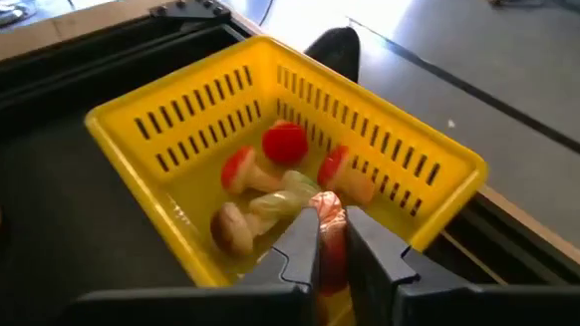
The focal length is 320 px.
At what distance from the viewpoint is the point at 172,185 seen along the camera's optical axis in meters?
0.20

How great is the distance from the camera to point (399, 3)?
223.0 cm

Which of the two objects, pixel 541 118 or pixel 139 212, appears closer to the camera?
pixel 139 212

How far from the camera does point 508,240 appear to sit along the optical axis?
14.8cm

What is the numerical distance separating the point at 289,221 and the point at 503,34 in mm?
2295

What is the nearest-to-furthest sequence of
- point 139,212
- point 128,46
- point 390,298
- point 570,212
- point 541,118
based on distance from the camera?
1. point 390,298
2. point 139,212
3. point 128,46
4. point 570,212
5. point 541,118

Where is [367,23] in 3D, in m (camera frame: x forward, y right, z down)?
(2.078, 0.504, -0.908)

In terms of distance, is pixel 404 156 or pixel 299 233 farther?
pixel 404 156

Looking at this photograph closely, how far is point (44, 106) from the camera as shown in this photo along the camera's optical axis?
0.25 metres

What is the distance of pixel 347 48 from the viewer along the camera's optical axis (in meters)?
0.25

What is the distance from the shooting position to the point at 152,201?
0.13 m

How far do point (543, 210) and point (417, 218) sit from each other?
4.161 feet

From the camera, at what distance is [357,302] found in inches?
3.28

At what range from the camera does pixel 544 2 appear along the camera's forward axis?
210.8cm

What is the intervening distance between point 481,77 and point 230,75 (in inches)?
71.11

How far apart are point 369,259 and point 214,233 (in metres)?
0.11

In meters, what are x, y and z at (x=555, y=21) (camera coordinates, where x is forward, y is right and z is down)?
(1.933, 1.673, -0.893)

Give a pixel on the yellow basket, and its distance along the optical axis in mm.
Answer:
[132,121], 172 mm
